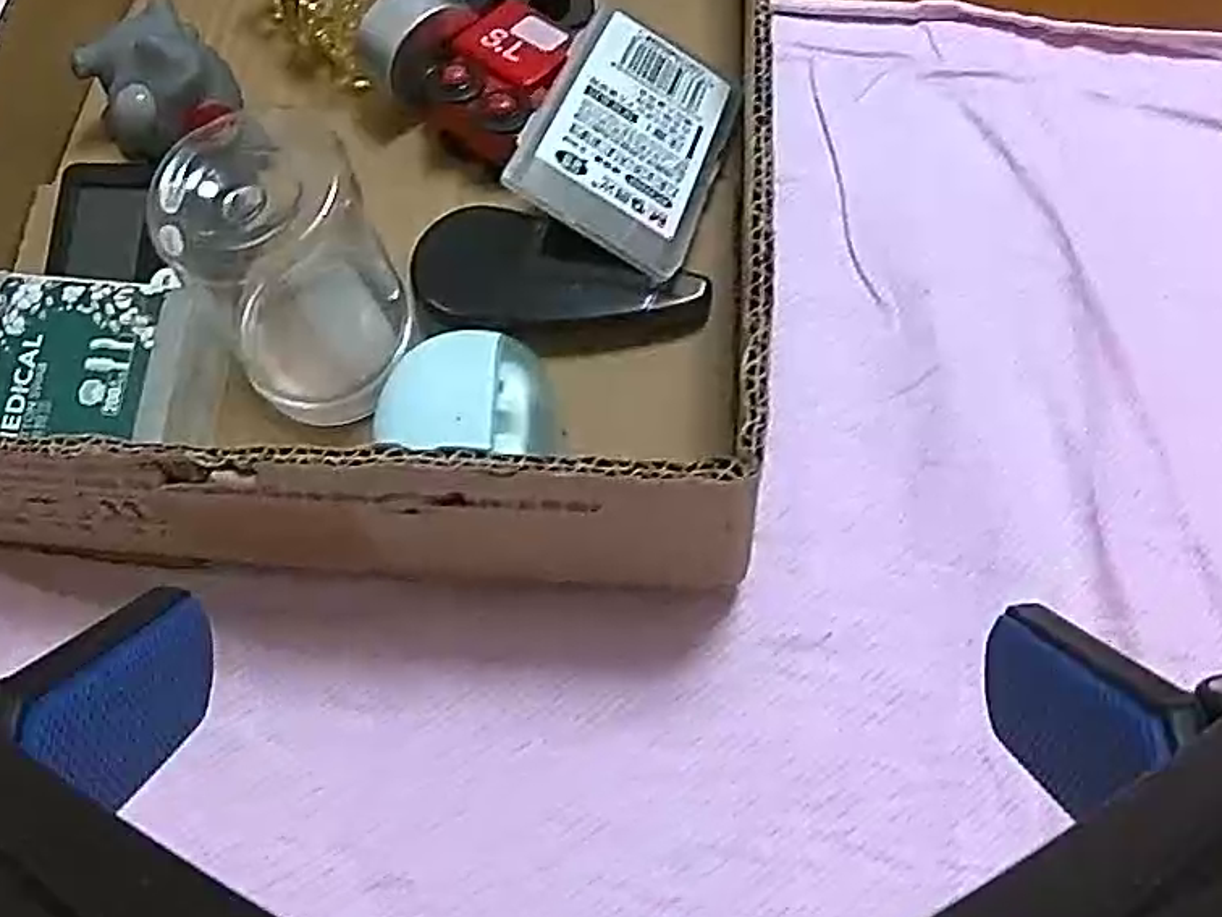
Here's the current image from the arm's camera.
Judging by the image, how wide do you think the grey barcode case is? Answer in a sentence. A gripper closing on the grey barcode case needs an opening of about 0.053 m.
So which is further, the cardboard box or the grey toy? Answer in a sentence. Of the cardboard box and the grey toy, the more remote from the camera is the grey toy.
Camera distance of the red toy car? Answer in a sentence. From the look of it, the red toy car is 0.365 m from the camera.
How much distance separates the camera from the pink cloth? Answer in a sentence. Along the camera's viewing axis, the pink cloth is 0.366 m out.
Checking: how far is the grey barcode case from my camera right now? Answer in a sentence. In camera coordinates, the grey barcode case has a depth of 0.343 m.
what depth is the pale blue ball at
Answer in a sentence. The pale blue ball has a depth from the camera of 0.314 m.
